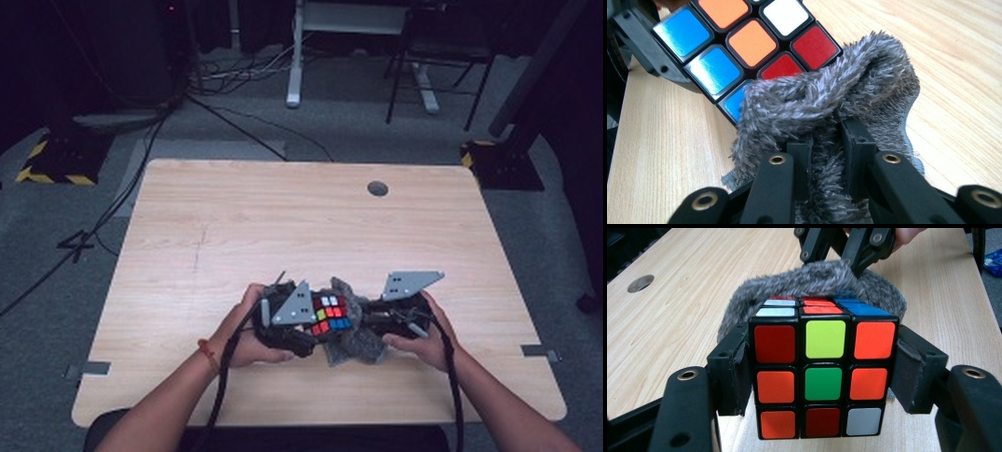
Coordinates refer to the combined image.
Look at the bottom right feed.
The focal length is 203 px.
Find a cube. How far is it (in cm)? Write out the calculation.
Pixel: (823, 372)
Edge pixels: (753, 367), (891, 367)
Apparent size = 891 - 753 = 138 px
True size ≈ 5.6 cm
Distance = focal length × true size / apparent size = 203 × 5.6 / 138 = 8.2 cm
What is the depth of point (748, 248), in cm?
36.5
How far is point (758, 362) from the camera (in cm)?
7.9
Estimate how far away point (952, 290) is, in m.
0.224
